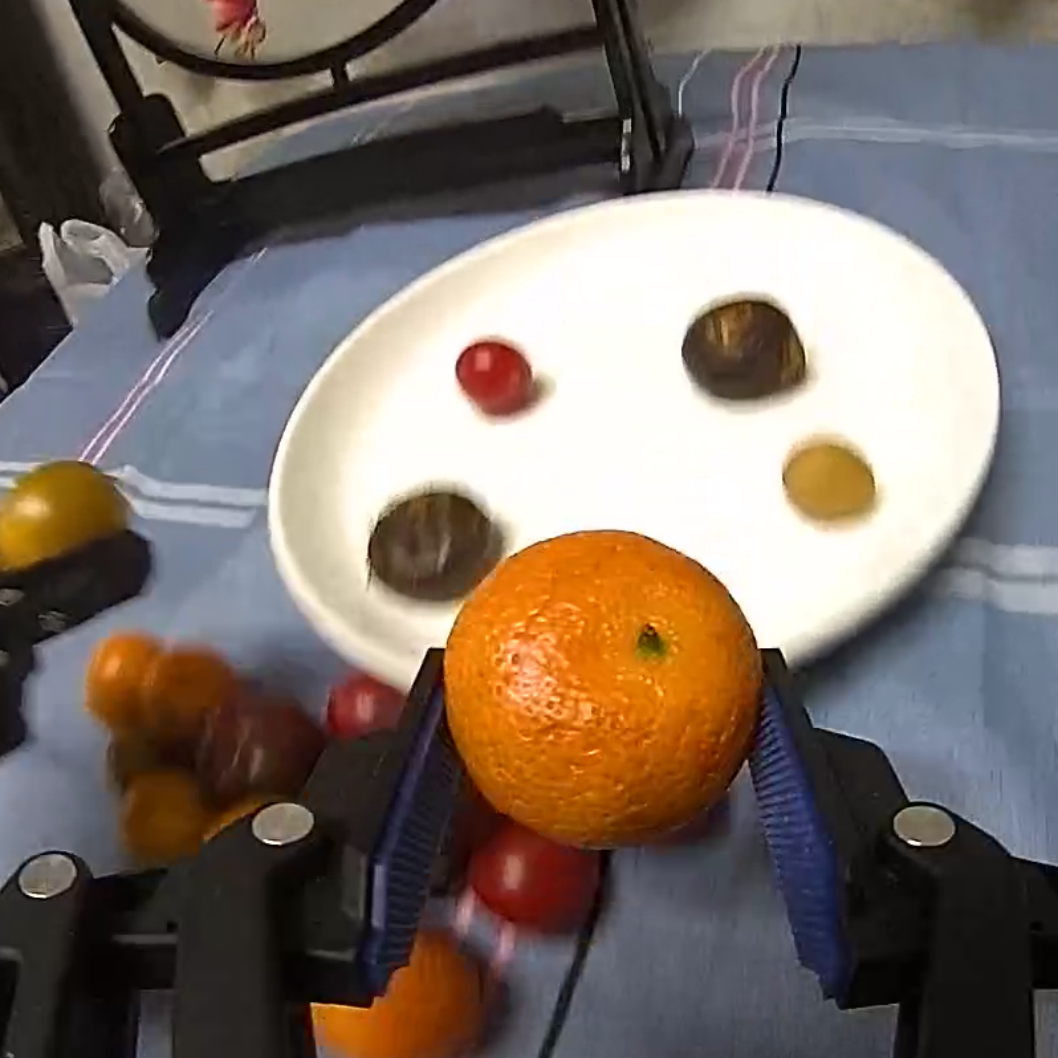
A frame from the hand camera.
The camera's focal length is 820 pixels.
How wide is the mandarin seen at (605, 671), for grasping purposes?
Roughly 0.041 m.

Could you figure out which of the dark brown fruit seen at (737, 348) and the red tomato seen at (532, 881) is farther away?
The dark brown fruit.

How wide does the hand have to open to take the dark brown fruit seen at (737, 348)?
Roughly 0.042 m.

